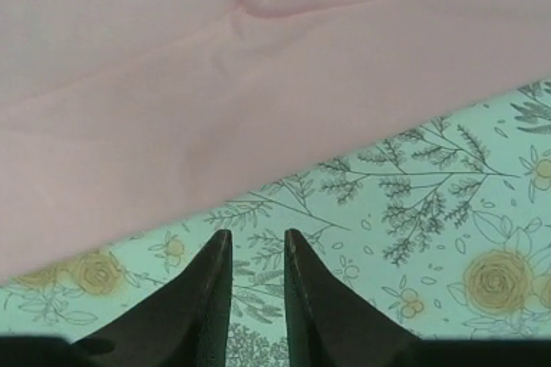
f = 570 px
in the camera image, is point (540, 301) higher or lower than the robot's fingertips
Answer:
lower
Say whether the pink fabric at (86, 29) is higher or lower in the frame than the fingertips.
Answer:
higher
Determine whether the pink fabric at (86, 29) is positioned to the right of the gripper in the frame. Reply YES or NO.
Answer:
NO
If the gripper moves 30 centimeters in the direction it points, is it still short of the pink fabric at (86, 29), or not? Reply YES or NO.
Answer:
NO
